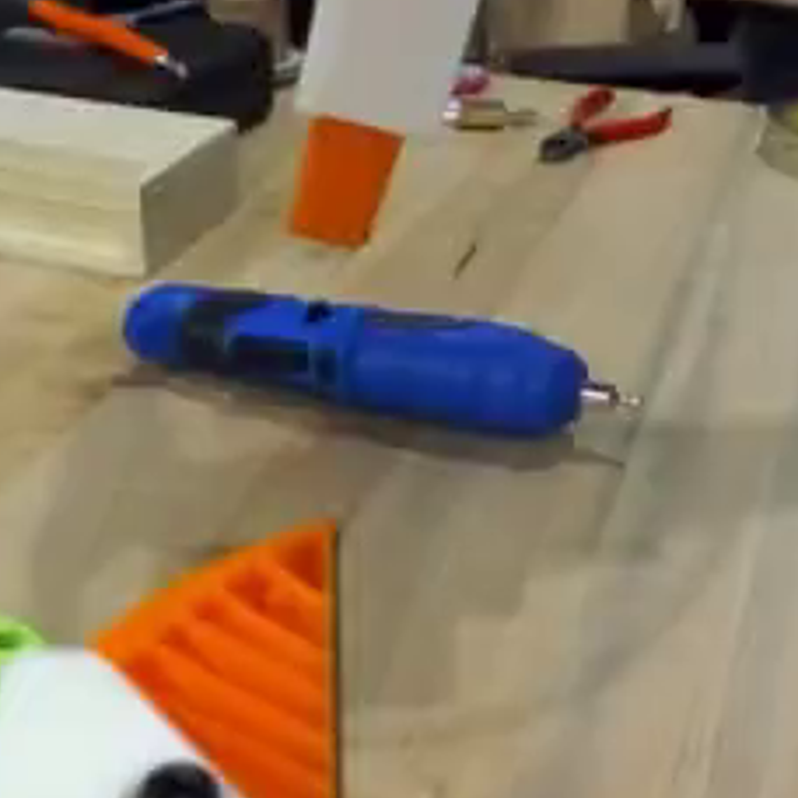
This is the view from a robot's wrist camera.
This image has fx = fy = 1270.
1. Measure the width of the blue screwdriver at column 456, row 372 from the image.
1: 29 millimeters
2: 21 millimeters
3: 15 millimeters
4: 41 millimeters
4
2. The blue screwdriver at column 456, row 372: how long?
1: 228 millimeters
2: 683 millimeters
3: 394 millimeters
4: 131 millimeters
1
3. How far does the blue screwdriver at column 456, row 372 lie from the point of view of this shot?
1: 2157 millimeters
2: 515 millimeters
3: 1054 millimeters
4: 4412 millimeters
2
